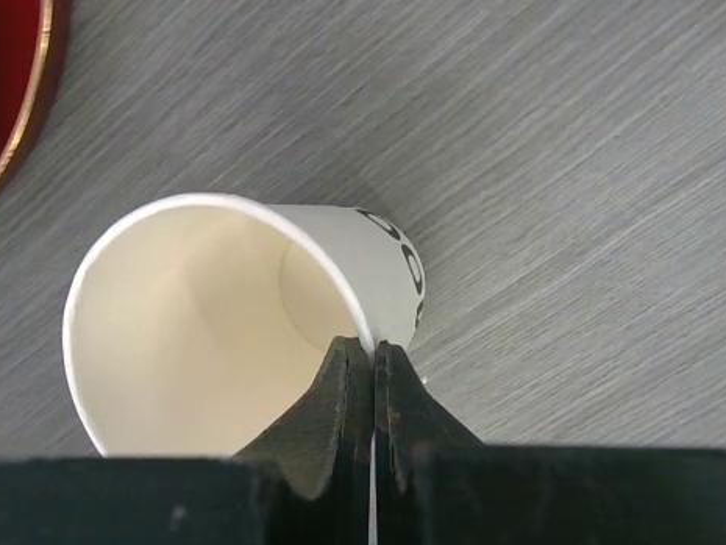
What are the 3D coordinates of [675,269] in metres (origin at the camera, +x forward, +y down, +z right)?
(0.247, -0.001, 0.128)

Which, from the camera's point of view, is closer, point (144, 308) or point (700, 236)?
point (144, 308)

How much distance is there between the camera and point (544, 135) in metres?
0.245

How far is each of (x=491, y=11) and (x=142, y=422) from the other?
194mm

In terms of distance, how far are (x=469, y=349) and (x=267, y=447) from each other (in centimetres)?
19.6

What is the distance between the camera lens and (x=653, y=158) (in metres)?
0.239

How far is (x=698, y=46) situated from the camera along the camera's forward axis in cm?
22.8

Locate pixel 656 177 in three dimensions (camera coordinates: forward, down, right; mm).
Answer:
(240, -38, 117)

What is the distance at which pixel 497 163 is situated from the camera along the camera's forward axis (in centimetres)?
25.1

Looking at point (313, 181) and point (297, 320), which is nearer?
point (297, 320)

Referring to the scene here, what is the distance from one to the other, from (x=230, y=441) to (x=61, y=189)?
0.563 ft

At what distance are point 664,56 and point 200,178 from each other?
0.649ft

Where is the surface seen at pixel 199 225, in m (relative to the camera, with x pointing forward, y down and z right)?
(0.174, -0.013, -0.046)

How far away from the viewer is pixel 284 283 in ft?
0.772

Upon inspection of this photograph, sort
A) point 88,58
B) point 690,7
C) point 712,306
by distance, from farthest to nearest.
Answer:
point 88,58 → point 712,306 → point 690,7

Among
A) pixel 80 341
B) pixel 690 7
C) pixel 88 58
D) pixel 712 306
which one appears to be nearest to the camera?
pixel 80 341

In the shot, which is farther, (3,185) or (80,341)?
(3,185)

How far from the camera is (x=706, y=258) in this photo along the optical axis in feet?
0.798

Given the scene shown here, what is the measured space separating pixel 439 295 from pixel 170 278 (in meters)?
0.123

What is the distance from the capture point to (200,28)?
262 millimetres

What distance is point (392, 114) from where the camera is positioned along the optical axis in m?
0.255

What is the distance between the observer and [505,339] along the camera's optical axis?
0.266 m

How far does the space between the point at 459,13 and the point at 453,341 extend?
0.136 metres
